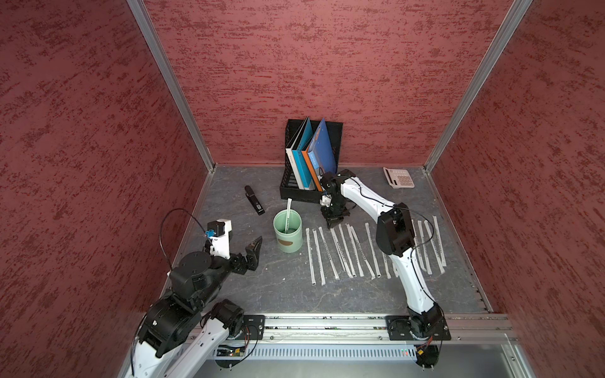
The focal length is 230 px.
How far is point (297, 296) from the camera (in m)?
0.822
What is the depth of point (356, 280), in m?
0.857
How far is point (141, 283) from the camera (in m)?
0.764
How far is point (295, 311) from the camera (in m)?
0.790
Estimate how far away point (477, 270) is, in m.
0.917
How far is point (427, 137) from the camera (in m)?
1.125
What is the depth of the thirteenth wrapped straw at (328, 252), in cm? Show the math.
Edges: (319, 226), (338, 278)
Actual span ≈ 22.8 cm
Span in the image = √((338 - 319)² + (278 - 226)²) = 55 px
Depth = focal length × actual span / span in the image = 230 × 22.8 / 55 = 95.3 cm
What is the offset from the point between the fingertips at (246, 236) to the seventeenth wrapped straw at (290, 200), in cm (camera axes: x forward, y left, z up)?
20.8, -10.5, 8.8
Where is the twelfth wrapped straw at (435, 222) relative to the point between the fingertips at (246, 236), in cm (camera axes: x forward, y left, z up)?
36.7, -73.6, -1.8
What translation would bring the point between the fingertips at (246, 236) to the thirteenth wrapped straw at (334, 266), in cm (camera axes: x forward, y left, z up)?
24.3, -27.4, -17.0
